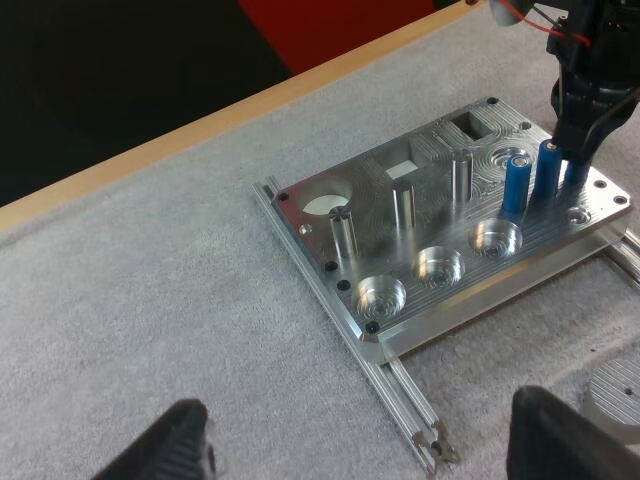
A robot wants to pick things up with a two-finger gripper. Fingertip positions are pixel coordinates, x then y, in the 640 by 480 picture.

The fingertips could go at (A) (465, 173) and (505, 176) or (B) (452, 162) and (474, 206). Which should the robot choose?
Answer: B

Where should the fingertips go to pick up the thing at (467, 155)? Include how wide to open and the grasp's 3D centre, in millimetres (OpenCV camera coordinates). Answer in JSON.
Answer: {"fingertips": [[437, 185], [484, 184]], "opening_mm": 38, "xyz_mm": [105, -55, 501]}

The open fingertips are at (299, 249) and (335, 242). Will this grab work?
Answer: No

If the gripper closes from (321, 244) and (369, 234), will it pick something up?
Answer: Yes

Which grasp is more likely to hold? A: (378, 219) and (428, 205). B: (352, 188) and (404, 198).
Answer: A

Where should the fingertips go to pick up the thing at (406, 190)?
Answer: [[381, 215], [428, 210]]

